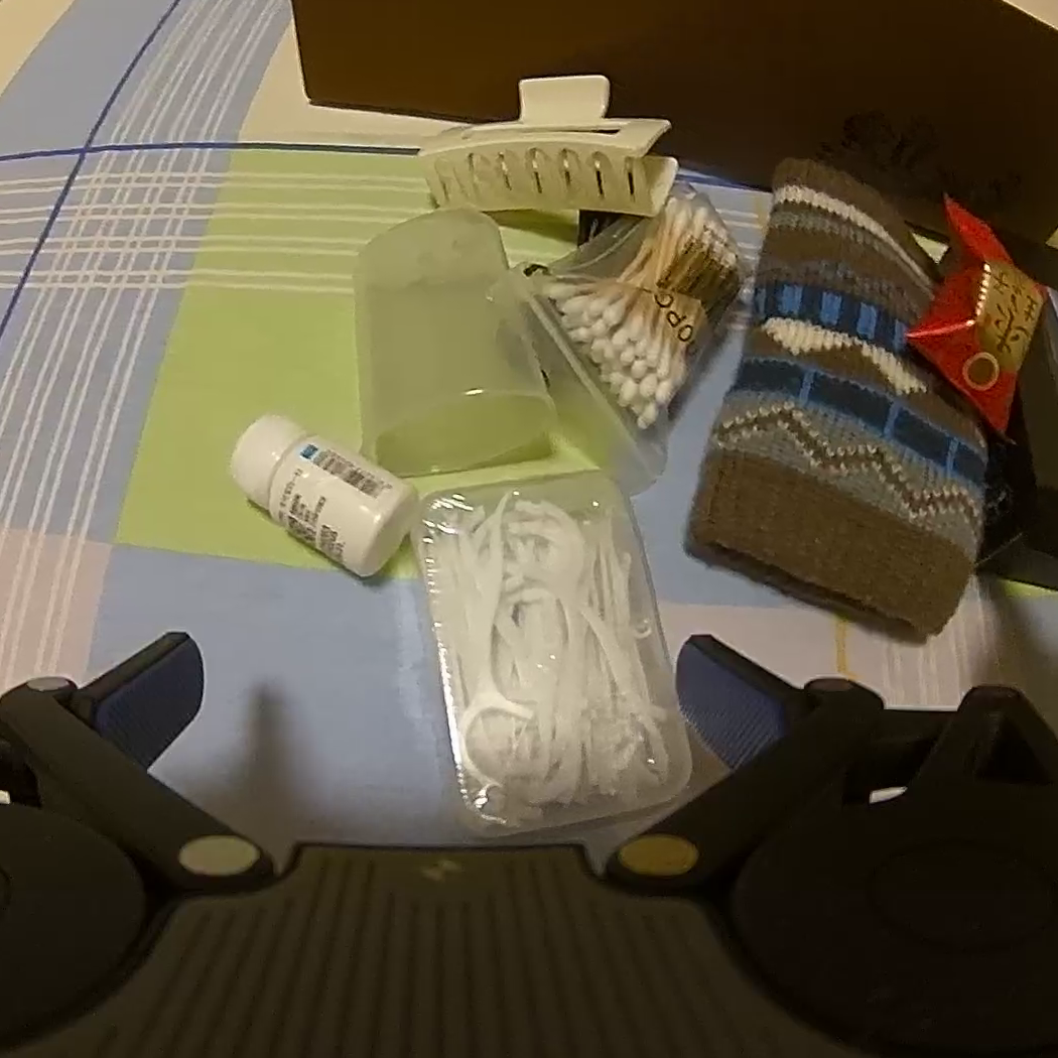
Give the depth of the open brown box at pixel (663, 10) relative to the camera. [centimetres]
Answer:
21.7 cm
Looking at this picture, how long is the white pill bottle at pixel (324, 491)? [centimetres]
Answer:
5.2 cm
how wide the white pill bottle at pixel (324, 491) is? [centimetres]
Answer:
2.6 cm
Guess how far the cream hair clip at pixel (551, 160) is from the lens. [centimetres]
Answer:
23.3 cm
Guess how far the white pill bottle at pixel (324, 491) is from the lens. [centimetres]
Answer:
18.8 cm
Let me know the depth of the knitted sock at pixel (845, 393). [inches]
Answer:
7.6 in
